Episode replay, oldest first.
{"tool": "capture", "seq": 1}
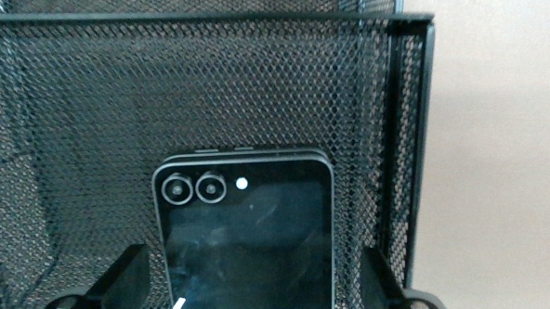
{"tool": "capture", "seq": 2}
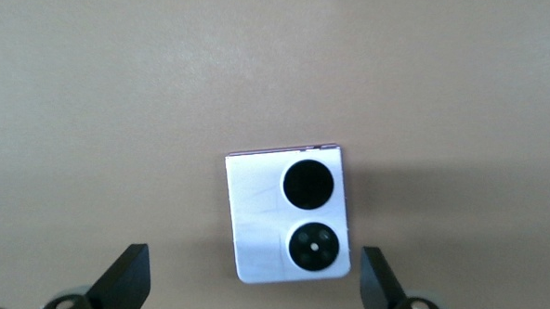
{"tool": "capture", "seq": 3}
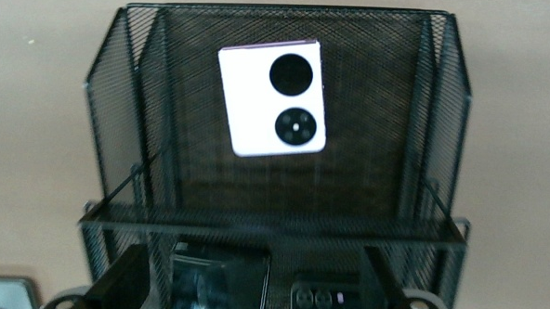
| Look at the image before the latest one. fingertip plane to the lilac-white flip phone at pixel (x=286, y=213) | 59 millimeters |
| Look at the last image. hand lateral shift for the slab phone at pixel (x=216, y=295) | left: 37 millimeters |
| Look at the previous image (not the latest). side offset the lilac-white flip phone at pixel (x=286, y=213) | right: 14 millimeters |
